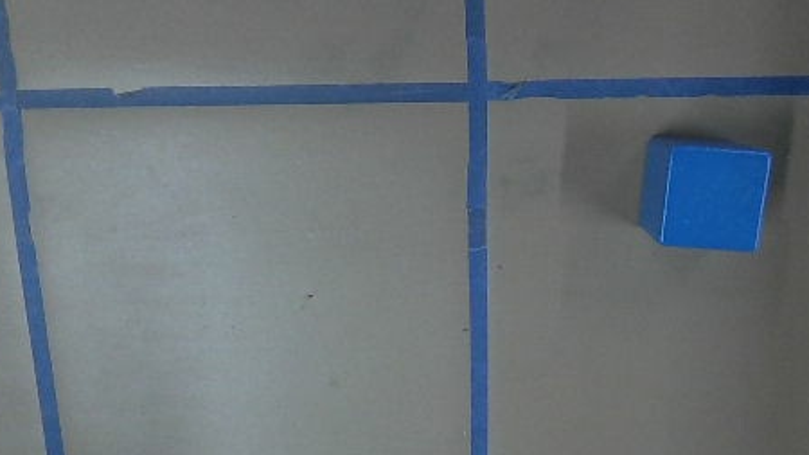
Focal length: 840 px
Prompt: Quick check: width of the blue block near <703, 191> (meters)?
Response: 0.060 m

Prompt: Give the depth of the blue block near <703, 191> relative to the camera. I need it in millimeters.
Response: Roughly 403 mm from the viewpoint.

